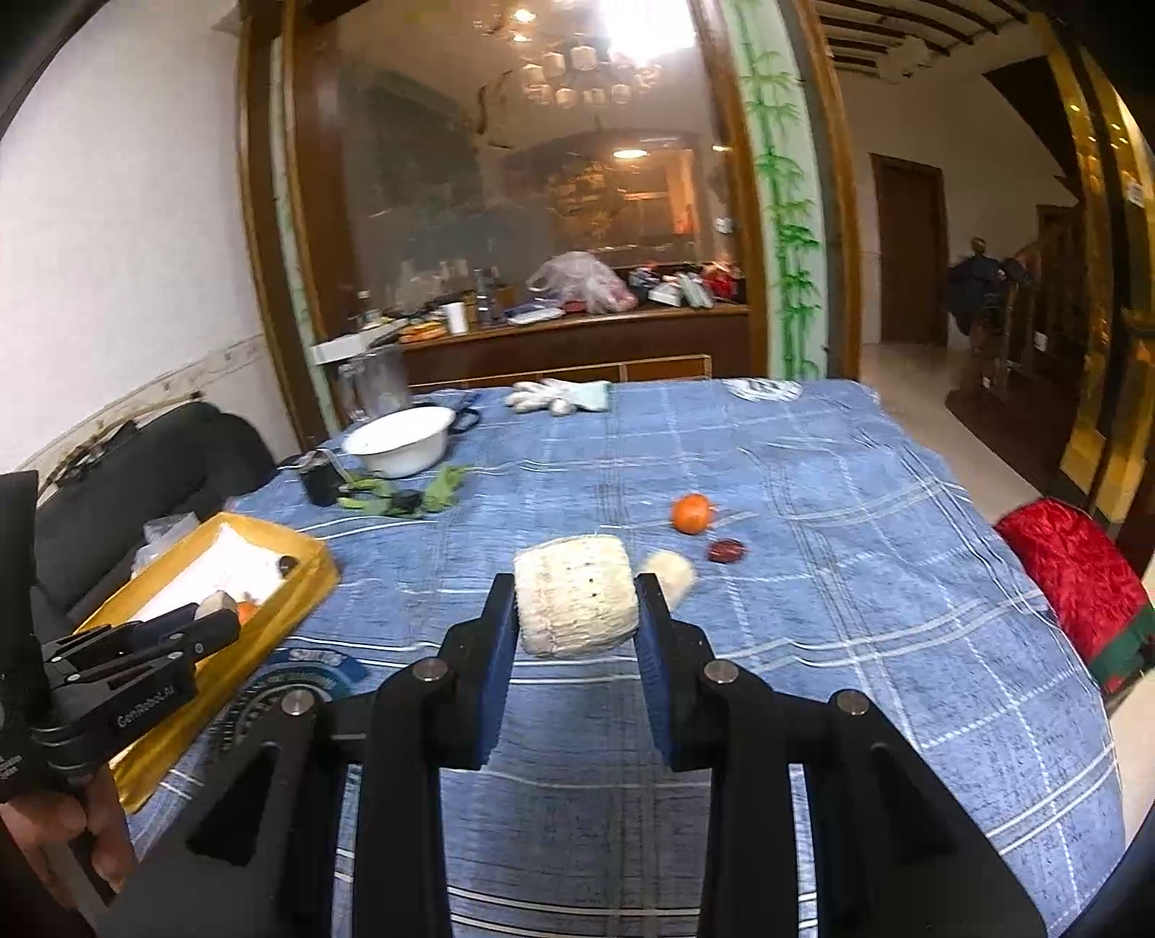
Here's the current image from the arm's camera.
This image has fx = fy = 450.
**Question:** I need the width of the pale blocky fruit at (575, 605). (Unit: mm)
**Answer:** 30

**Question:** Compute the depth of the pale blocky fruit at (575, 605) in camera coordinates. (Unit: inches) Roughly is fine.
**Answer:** 4

